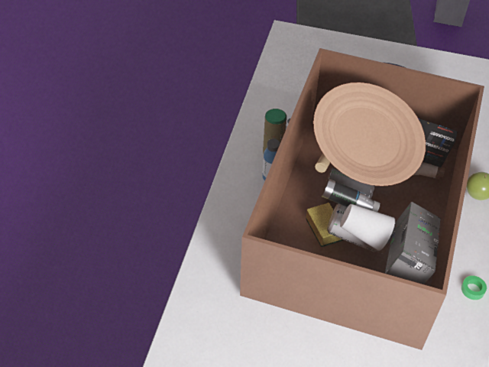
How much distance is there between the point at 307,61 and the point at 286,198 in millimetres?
507

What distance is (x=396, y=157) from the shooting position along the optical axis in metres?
1.695

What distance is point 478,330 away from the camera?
62.41 inches

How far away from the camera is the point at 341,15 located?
2821mm

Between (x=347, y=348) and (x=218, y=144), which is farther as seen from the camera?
(x=218, y=144)

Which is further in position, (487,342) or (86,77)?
(86,77)

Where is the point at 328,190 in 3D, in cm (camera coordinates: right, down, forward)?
(18.3, 1.6, 161.2)

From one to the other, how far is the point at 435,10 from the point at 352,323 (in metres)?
2.387

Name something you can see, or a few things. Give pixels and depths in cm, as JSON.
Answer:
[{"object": "box", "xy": [414, 245], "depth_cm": 148.7}, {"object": "sponge", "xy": [320, 224], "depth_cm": 170.3}]

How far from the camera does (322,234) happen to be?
1685 mm

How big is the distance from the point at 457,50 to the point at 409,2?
63.7cm

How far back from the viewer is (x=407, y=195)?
1813 mm

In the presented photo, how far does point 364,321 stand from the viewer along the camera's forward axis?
5.055 ft

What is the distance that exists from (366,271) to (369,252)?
0.968ft

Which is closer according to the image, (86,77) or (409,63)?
(409,63)

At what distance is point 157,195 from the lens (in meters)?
2.835

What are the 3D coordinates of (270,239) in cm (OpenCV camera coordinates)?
(6.1, 13.0, 172.0)

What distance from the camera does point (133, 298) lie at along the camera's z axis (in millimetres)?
2545
